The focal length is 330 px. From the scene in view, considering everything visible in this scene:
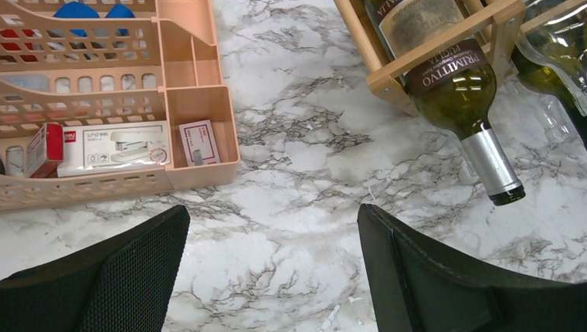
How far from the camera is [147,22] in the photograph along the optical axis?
0.342 metres

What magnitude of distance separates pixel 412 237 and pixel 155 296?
3.37 inches

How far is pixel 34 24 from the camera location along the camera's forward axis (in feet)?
1.046

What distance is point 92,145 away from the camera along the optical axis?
1.110 ft

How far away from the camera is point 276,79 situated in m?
0.456

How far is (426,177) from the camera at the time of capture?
47.0cm

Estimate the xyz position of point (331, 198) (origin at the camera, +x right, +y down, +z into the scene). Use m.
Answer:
(0.049, 0.042, 0.428)

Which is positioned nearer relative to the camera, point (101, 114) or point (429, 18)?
point (429, 18)

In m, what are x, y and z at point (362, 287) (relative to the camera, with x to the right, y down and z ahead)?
(0.084, 0.148, 0.406)

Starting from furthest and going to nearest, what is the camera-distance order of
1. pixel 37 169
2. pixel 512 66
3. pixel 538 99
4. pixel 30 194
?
pixel 538 99
pixel 512 66
pixel 37 169
pixel 30 194

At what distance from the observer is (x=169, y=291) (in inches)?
4.93

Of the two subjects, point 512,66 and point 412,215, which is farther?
point 412,215

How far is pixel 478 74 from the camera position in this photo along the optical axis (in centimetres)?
29.6

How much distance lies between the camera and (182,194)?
386 mm

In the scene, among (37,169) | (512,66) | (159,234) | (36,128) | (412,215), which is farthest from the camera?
(412,215)

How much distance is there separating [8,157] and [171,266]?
0.346 metres

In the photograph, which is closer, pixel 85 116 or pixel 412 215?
pixel 85 116

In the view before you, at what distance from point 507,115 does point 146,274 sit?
596 millimetres

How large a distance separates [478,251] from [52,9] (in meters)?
0.629

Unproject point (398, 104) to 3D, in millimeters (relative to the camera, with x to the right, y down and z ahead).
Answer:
(110, -64, 352)

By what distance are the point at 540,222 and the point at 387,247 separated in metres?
0.512

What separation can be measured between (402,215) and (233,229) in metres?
0.221

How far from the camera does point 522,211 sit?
49.3cm
